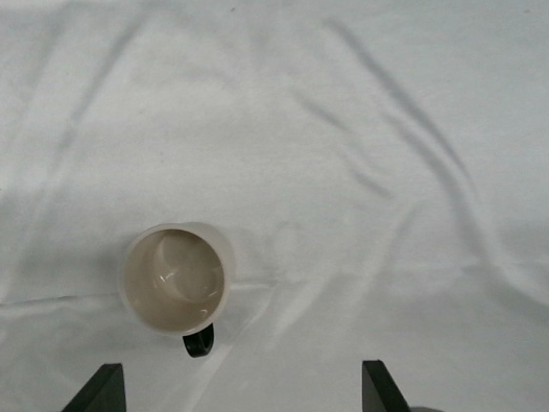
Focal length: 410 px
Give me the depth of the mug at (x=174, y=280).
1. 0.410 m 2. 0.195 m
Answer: 1
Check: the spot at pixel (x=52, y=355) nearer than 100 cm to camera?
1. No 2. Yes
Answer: 2
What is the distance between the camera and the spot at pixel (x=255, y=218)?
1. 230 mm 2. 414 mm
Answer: 2
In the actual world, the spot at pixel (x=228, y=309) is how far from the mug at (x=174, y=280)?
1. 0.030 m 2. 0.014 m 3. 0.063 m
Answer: 3
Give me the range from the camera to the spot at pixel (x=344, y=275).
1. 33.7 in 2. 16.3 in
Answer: 2
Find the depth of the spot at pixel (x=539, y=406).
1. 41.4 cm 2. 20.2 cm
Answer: 1
